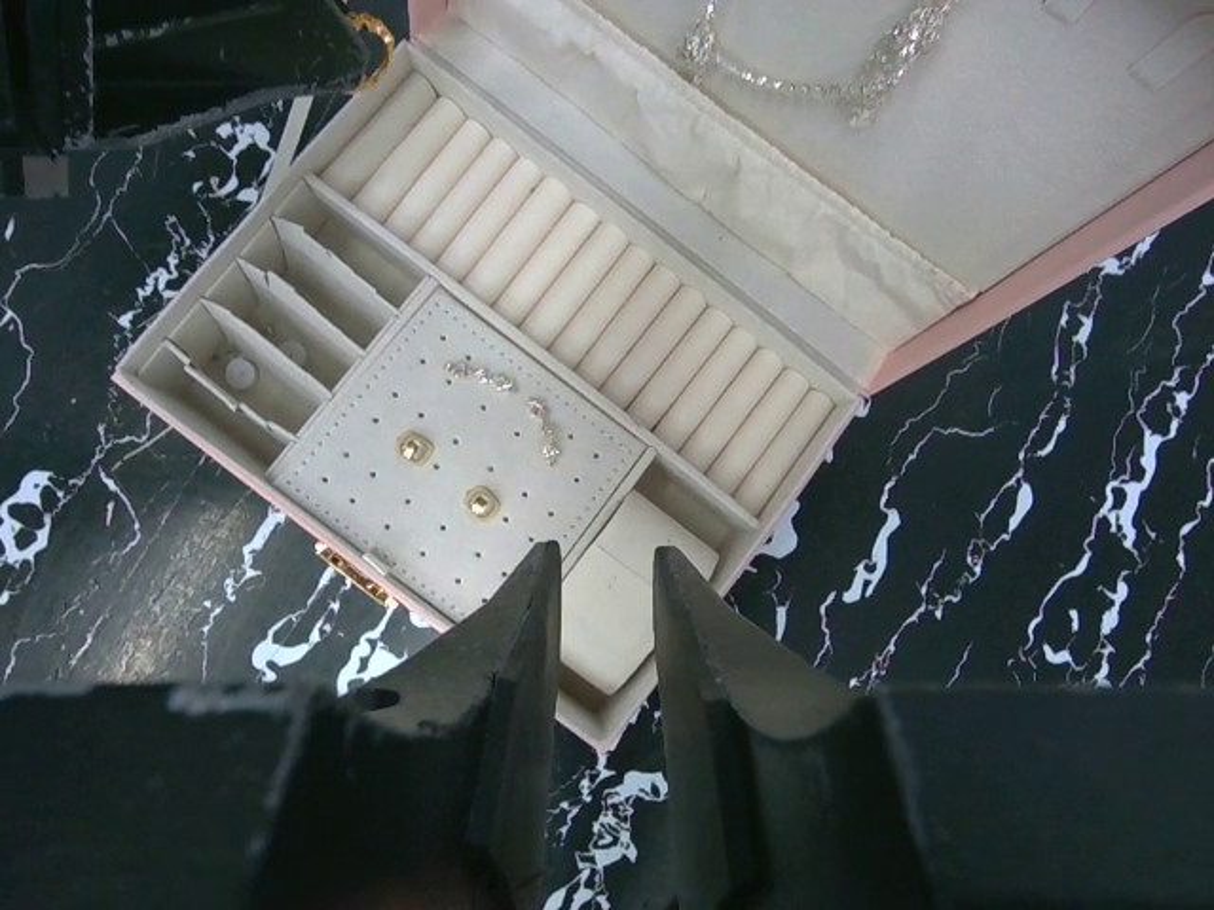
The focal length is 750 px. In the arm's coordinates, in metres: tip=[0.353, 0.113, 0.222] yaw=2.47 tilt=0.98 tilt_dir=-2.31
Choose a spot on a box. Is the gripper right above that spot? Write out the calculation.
Box: at (575, 298)
Spot straight below the gripper: (576, 552)
Gap right in the picture ≈ 0.000 m
Gap up in the picture ≈ 0.101 m
Picture right, in the arm's axes = (cos(yaw), sin(yaw)) = (cos(2.47), sin(2.47)) = (-0.783, 0.622)
Picture up, in the arm's axes = (-sin(yaw), cos(yaw)) = (-0.622, -0.783)
Move = gap right × picture right + gap up × picture up = 0.000 × (-0.783, 0.622) + 0.101 × (-0.622, -0.783) = (-0.063, -0.079) m
Target = tip + move = (0.353, 0.113) + (-0.063, -0.079) = (0.290, 0.034) m
Length of the move = √((-0.063)² + (-0.079)²) = 0.101 m
Lined up (within 0.02 m)? 0.101 ≥ 0.02, so no
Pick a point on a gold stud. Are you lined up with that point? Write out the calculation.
Gold stud: at (482, 503)
Spot straight below the gripper: (576, 552)
Gap right in the picture ≈ -0.036 m
Gap up in the picture ≈ 0.019 m
Picture right, in the arm's axes = (cos(yaw), sin(yaw)) = (cos(2.47), sin(2.47)) = (-0.783, 0.622)
Picture up, in the arm's axes = (-sin(yaw), cos(yaw)) = (-0.622, -0.783)
Move = gap right × picture right + gap up × picture up = -0.036 × (-0.783, 0.622) + 0.019 × (-0.622, -0.783) = (0.016, -0.037) m
Target = tip + move = (0.353, 0.113) + (0.016, -0.037) = (0.369, 0.076) m
Length of the move = √(0.016² + (-0.037)²) = 0.040 m
Lined up (within 0.02 m)? 0.040 ≥ 0.02, so no
